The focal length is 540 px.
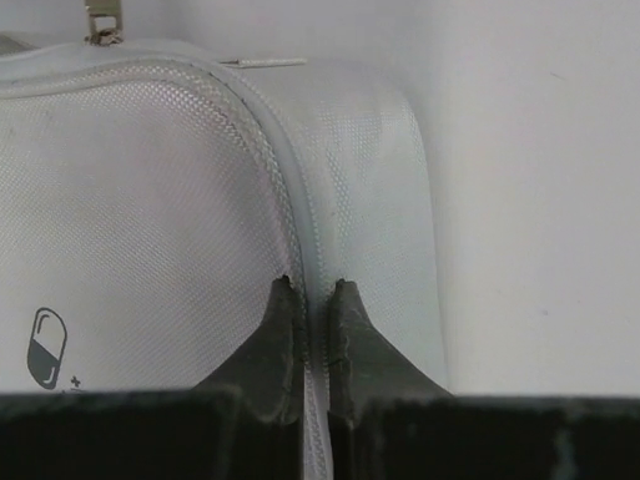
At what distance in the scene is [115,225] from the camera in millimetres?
169

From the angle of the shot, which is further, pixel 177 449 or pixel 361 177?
pixel 361 177

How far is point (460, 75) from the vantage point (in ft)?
0.598

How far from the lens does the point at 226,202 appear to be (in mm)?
143

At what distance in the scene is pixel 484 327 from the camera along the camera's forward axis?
211 millimetres

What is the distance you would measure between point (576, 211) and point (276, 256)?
0.343 feet

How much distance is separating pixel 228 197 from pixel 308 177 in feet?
0.073

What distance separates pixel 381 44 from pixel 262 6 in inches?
2.17

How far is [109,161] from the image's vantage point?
0.523 feet

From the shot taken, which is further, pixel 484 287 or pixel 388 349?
pixel 484 287

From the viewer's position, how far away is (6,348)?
0.230 metres

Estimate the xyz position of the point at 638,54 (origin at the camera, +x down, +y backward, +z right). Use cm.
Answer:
(-5.4, -15.3, 9.3)

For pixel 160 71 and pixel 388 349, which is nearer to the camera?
pixel 388 349

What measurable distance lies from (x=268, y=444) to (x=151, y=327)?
0.142 m

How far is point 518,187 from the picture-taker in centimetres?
18.5

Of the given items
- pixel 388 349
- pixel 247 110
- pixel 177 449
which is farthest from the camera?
pixel 247 110

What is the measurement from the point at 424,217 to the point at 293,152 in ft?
0.271

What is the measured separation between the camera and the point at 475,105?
183 mm

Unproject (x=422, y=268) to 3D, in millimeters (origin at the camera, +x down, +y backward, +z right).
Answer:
(11, -201, 38)

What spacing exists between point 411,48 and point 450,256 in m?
0.079

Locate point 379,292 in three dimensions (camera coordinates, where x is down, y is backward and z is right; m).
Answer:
(0.017, -0.173, 0.019)

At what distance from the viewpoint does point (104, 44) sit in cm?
15.9

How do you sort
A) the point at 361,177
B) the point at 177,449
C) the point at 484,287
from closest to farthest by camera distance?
the point at 177,449 < the point at 361,177 < the point at 484,287
